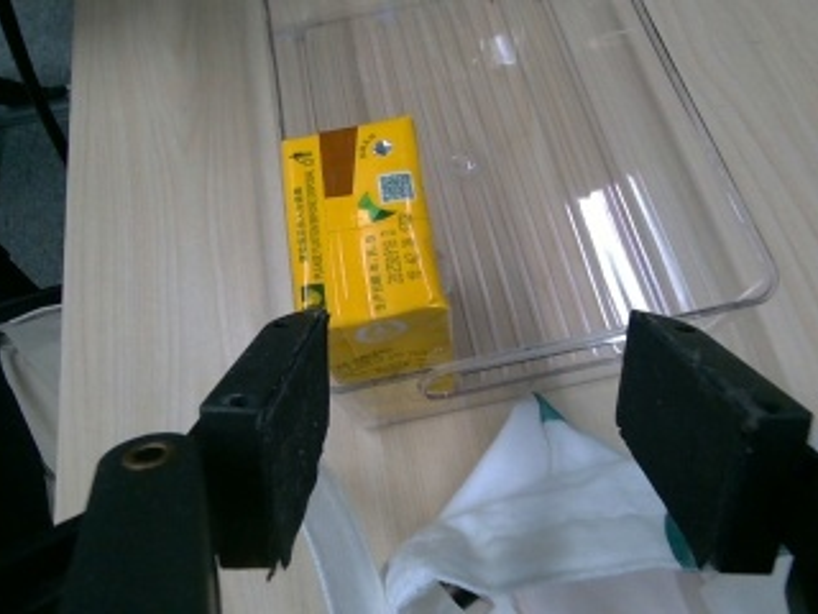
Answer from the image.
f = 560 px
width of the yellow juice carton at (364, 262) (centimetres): 3.8
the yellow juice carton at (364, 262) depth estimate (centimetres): 14.8
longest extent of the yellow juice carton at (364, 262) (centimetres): 7.5
